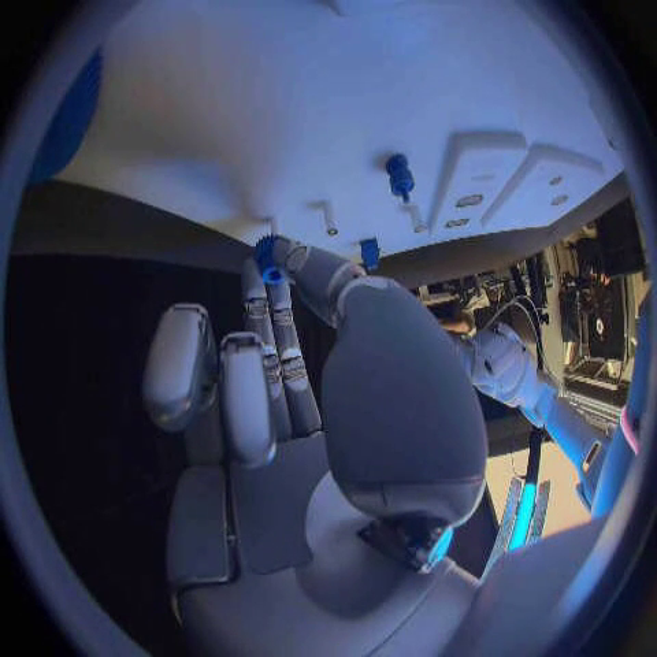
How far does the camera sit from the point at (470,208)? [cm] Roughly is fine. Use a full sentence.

The point at (470,208) appears at a camera distance of 12 cm.

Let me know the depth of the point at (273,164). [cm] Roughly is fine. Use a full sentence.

In this image, the depth of the point at (273,164) is roughly 8 cm.

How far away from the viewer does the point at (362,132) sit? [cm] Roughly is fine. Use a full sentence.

In camera coordinates, the point at (362,132) has a depth of 7 cm.

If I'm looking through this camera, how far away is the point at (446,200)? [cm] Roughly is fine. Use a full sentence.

The point at (446,200) lies at roughly 11 cm from the camera.

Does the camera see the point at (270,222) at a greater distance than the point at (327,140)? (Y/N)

Y

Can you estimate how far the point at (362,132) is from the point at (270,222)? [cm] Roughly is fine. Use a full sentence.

Taking depth into account, the point at (270,222) and the point at (362,132) are 9 cm apart.

